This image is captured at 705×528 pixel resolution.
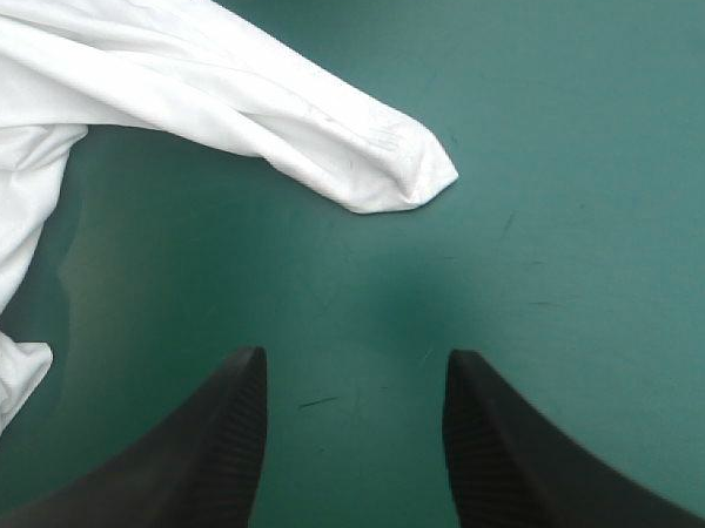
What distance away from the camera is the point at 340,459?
0.316 metres

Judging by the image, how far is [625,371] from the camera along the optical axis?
11.79 inches

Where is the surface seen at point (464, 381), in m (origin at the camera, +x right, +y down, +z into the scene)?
(0.020, 0.021, 0.104)

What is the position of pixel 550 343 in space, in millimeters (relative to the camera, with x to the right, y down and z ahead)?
(102, 41, 304)

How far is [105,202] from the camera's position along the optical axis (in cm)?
33.2

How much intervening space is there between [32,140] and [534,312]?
0.978 feet

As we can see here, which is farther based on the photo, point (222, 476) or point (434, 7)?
point (434, 7)

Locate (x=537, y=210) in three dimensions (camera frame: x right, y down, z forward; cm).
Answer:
(9.7, -2.8, 30.5)

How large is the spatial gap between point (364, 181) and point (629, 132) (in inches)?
5.44

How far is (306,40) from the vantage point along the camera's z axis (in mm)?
319

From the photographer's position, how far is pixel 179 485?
0.072 metres

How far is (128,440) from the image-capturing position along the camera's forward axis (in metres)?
0.329

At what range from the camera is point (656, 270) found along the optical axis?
0.978 feet

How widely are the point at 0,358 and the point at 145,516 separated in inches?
12.87

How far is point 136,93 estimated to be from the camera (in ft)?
1.076

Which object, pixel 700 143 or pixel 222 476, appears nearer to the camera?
pixel 222 476

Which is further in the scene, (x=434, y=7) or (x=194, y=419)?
(x=434, y=7)

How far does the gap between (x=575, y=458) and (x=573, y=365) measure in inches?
9.34

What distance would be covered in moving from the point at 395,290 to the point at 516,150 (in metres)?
0.098

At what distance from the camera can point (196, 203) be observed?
325 mm

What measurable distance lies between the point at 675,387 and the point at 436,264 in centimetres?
13.2
